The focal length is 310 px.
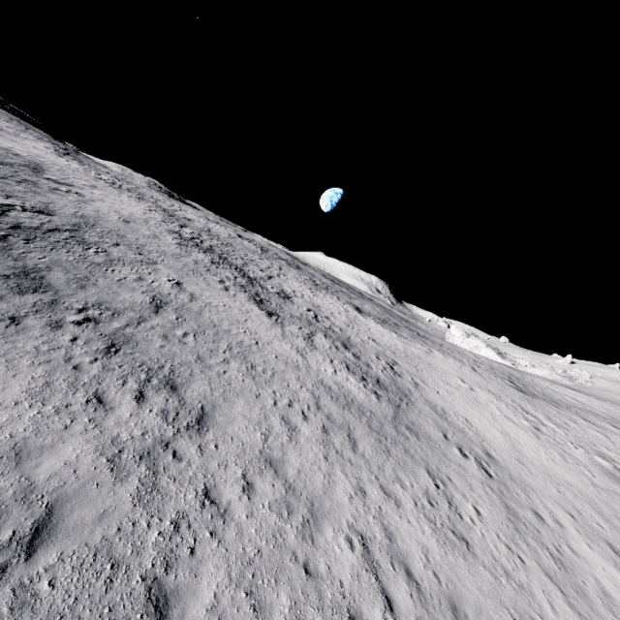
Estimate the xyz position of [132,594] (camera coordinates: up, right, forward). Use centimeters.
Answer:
(-487, -305, 531)

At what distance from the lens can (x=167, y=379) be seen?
10477 mm

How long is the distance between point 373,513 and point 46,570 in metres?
7.66

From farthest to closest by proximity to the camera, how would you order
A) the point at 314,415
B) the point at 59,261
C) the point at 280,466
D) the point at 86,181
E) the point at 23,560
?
the point at 86,181 > the point at 59,261 > the point at 314,415 > the point at 280,466 > the point at 23,560

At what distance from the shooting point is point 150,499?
6816 mm

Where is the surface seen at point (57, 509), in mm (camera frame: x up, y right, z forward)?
(-3778, -4789, 5883)

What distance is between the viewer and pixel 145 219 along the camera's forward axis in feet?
103

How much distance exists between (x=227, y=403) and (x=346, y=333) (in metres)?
15.8

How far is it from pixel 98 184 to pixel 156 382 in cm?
4122

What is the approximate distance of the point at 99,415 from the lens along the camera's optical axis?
317 inches

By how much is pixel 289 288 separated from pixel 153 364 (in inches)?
893

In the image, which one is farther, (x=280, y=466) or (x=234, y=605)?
(x=280, y=466)

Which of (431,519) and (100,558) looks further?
(431,519)

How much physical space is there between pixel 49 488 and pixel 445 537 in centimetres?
1050

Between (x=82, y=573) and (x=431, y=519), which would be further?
(x=431, y=519)

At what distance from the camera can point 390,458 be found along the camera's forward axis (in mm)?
11977

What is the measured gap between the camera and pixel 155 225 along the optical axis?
101 feet

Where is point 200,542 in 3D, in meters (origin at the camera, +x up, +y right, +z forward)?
(-4.86, -2.31, 6.50)

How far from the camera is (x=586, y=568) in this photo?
10820 millimetres

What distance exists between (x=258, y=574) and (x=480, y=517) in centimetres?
871

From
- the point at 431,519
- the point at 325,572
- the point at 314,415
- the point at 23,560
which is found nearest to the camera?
the point at 23,560

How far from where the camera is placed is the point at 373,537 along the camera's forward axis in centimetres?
847

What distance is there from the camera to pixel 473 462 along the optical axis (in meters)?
14.3
